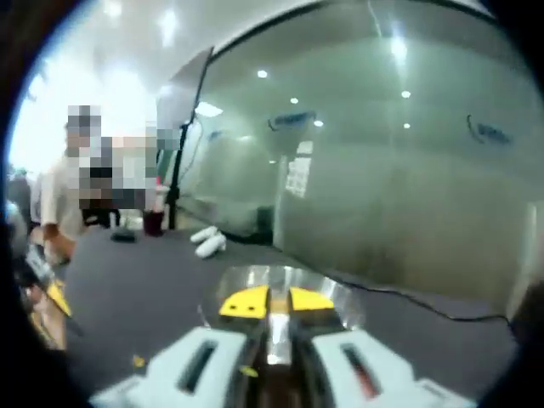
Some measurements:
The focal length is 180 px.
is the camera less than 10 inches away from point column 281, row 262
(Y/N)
N

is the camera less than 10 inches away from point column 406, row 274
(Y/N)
N

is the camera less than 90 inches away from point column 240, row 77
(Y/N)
Y

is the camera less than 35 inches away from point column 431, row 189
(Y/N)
Y

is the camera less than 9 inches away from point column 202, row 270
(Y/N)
N

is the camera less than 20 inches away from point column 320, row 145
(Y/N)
N

